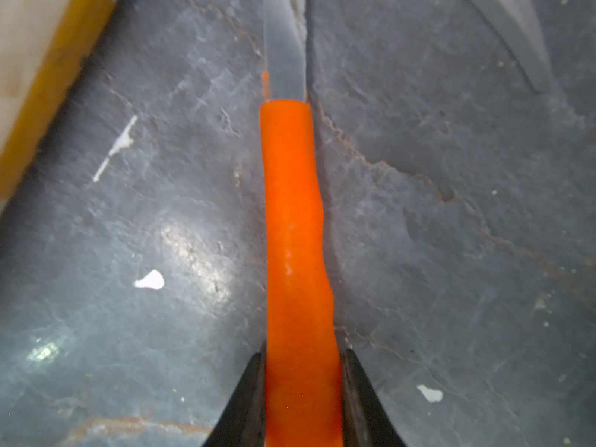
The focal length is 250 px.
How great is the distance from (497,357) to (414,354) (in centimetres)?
3.4

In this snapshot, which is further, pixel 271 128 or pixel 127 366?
pixel 127 366

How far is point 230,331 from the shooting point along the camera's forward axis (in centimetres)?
9.6

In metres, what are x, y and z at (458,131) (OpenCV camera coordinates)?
(0.056, -0.030, 0.086)

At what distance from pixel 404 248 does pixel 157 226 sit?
9.0cm

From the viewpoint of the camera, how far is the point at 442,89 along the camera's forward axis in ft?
0.276

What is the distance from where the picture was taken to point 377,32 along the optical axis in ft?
0.267

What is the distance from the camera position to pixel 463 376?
9.9 centimetres

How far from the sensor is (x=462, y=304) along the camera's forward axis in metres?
0.095

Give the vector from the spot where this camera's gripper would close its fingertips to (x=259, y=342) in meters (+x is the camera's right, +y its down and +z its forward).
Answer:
(-0.017, -0.008, 0.001)

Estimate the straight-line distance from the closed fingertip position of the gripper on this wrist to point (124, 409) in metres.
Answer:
0.073

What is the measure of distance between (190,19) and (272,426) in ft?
0.369

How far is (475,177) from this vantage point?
0.088 metres

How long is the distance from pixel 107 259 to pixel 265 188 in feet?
0.206

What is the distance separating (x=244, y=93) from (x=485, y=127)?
0.274ft

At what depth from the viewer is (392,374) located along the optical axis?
0.325 feet

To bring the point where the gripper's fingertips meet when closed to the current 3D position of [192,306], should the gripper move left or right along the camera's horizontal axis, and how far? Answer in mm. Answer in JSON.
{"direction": "left", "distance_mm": 42}

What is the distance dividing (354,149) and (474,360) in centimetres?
9.1

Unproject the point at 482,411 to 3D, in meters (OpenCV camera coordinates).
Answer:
(0.076, 0.072, 0.102)

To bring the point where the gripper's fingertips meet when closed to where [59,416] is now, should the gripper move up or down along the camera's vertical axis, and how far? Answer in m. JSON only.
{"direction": "down", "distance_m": 0.020}

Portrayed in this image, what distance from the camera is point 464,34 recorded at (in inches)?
3.22

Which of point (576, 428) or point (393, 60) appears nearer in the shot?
point (393, 60)

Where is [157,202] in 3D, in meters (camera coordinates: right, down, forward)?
(-0.049, -0.007, 0.088)

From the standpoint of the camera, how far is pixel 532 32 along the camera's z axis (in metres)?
0.082
